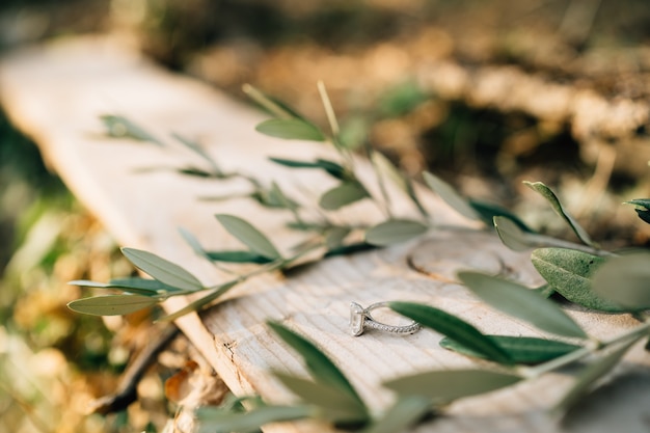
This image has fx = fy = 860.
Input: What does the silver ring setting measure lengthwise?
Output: 0.9 inches
